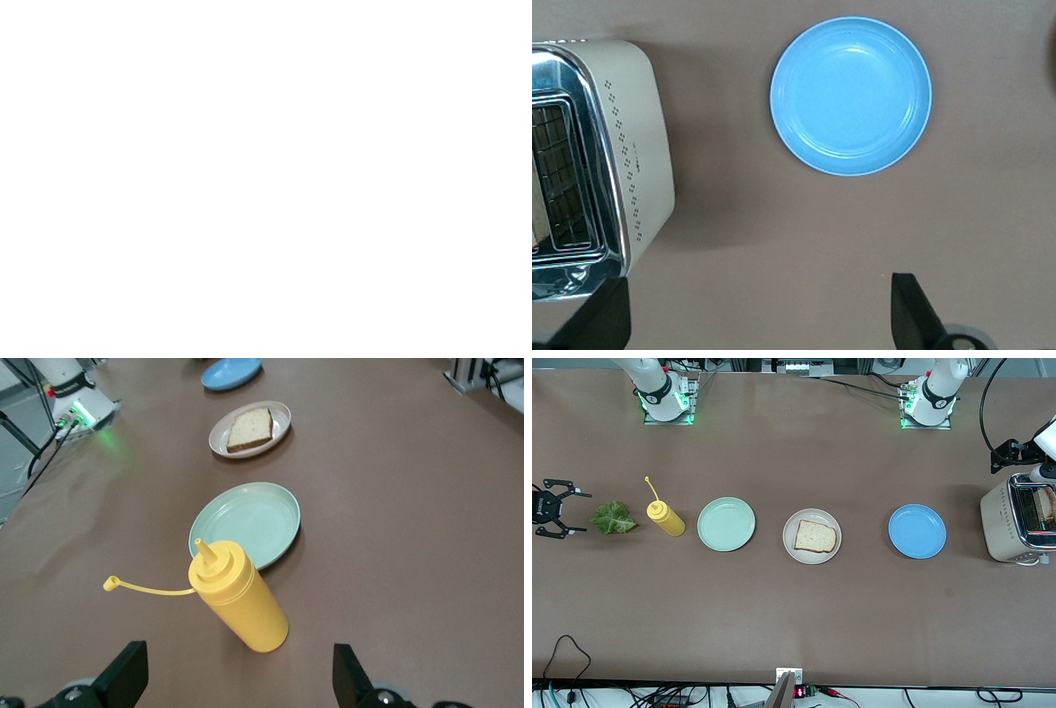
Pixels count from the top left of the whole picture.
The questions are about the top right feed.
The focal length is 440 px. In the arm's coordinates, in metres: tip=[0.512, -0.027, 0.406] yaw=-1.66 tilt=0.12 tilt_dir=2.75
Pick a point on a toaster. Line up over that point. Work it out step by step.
Toaster: pixel (621, 145)
Where the gripper would land: (794, 100)
Gap right in the image ≈ -0.166 m
Gap up in the image ≈ -0.019 m
Image right, in the arm's axes = (cos(yaw), sin(yaw)) = (cos(-1.66), sin(-1.66)) = (-0.089, -0.996)
Image up, in the arm's axes = (-sin(yaw), cos(yaw)) = (0.996, -0.089)
Move = gap right × image right + gap up × image up = -0.166 × (-0.089, -0.996) + (-0.019) × (0.996, -0.089) = (-0.004, 0.167) m
New position = tip + move = (0.512, -0.027) + (-0.004, 0.167) = (0.508, 0.140) m
Distance to move = √((-0.004)² + 0.167²) = 0.167 m
Already lined up (within 0.02 m)? 0.167 ≥ 0.02, so no
